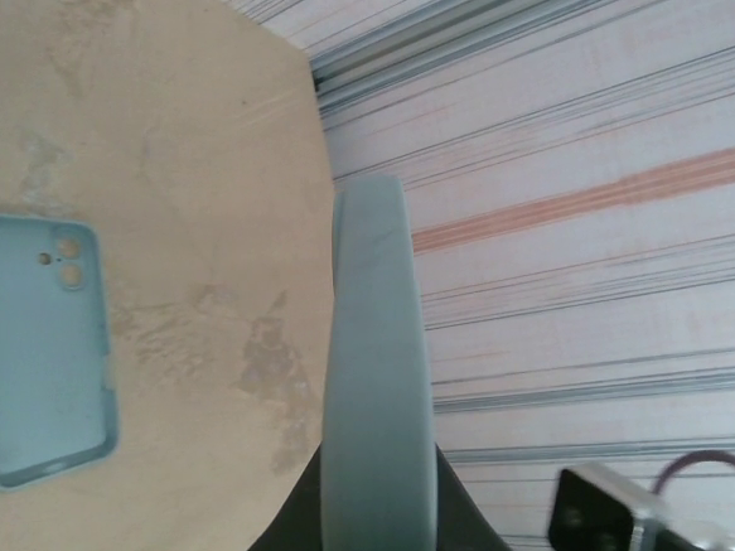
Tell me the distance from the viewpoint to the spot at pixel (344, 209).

9.3 cm

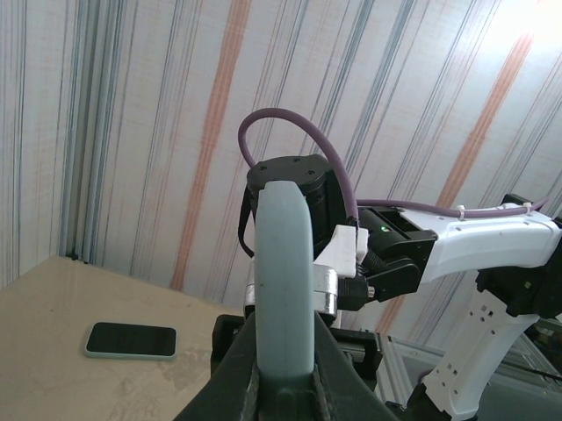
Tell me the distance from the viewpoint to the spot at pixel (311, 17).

64.1 cm

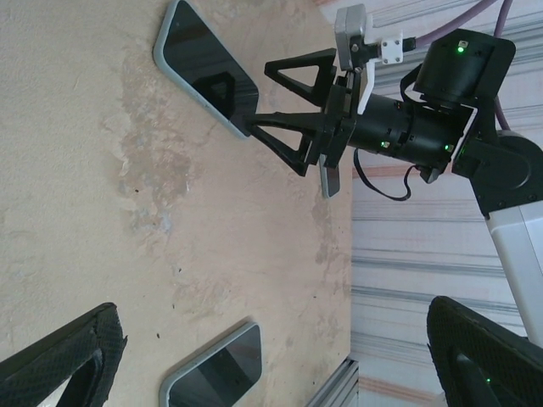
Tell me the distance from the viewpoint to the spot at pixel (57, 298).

21.3 cm

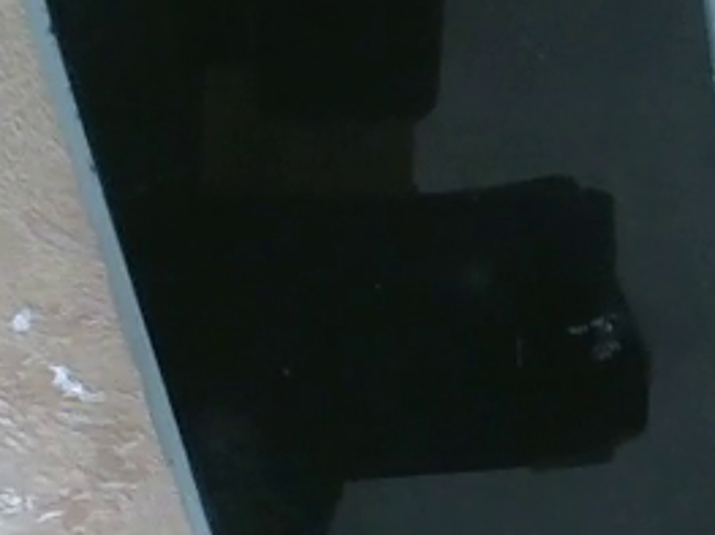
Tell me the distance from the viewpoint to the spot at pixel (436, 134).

12.6 cm

